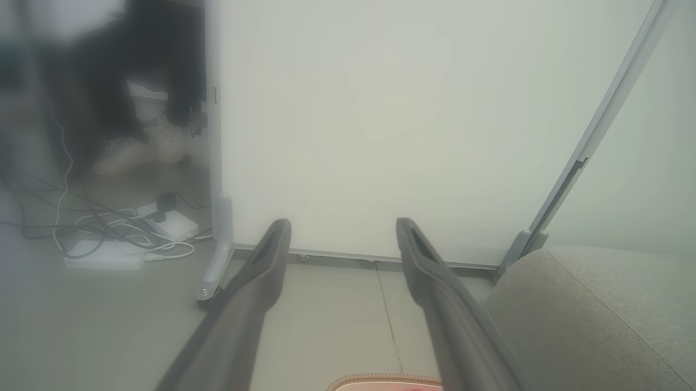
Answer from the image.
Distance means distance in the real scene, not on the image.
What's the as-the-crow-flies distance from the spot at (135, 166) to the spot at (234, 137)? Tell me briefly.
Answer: Straight line: 96.1 cm.
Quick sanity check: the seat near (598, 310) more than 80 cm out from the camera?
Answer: no
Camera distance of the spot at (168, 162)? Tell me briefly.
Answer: Close to 120.9 cm.
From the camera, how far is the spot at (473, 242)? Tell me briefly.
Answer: 88.8 cm, roughly.
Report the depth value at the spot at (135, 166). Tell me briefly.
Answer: Roughly 123.7 cm.
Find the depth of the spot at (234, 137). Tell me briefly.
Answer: Around 63.2 cm.
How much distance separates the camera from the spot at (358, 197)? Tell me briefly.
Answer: The camera is 75.1 cm from the spot at (358, 197).
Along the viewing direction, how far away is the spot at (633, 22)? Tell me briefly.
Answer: Around 57.7 cm.
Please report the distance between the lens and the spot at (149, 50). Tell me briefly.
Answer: Depth: 105.6 cm.
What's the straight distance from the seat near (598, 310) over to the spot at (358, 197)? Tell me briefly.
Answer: Looks like 55.4 cm.
